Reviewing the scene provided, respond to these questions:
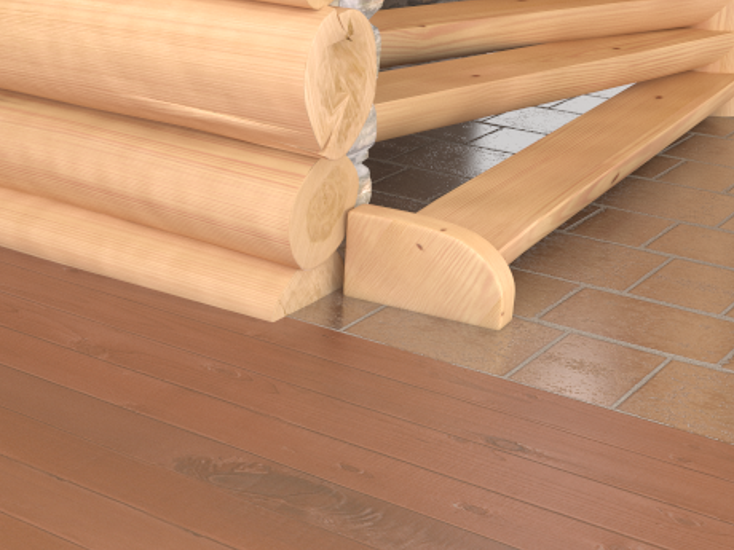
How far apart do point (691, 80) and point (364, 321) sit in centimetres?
291

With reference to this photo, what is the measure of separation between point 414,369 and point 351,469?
2.03 feet

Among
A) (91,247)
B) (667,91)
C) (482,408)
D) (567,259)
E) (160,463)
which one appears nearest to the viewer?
(160,463)

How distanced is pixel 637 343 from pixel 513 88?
1457 mm

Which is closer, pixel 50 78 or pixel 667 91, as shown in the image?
pixel 50 78

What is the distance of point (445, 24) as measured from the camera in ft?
18.2

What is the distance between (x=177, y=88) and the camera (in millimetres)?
4066

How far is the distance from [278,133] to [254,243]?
34 cm

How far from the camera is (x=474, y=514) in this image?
3125 mm

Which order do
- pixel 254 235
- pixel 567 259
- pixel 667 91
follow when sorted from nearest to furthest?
1. pixel 254 235
2. pixel 567 259
3. pixel 667 91

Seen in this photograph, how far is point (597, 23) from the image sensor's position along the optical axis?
240 inches

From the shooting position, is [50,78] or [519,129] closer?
[50,78]

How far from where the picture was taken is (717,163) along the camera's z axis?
5.96 metres

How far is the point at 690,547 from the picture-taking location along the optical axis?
10.0ft

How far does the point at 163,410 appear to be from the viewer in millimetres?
3513

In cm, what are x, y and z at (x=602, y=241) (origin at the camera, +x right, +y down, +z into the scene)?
(79, -11, 495)

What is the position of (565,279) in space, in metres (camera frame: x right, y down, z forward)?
(0.62, 0.02, 4.57)

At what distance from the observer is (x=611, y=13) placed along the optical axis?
6117 mm

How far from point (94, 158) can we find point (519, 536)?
1998 mm

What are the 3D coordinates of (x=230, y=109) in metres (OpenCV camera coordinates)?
(-0.39, -0.47, 4.01)

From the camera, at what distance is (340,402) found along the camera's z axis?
362 centimetres

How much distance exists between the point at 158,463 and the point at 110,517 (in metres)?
0.27

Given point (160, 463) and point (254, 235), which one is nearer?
point (160, 463)
